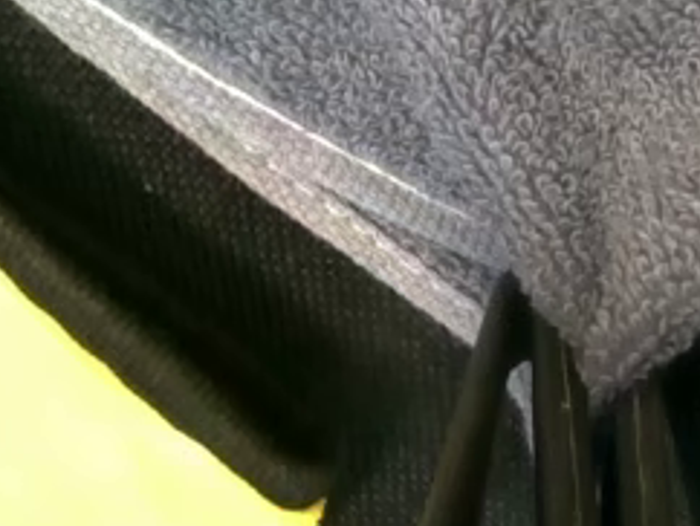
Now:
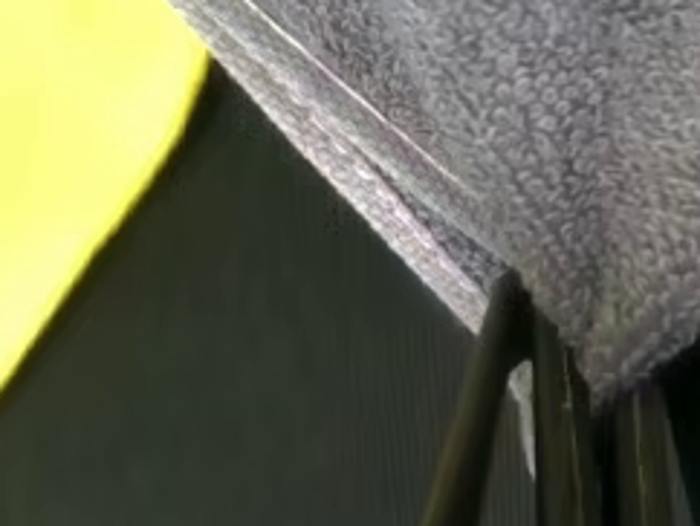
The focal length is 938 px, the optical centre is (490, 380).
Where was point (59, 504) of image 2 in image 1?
out of view
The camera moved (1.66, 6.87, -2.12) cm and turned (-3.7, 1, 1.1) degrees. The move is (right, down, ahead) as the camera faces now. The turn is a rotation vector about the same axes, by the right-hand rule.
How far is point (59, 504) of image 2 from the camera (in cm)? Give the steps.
In image 1: out of view, so can't triangulate
Estimated depth ≈ 21.0 cm
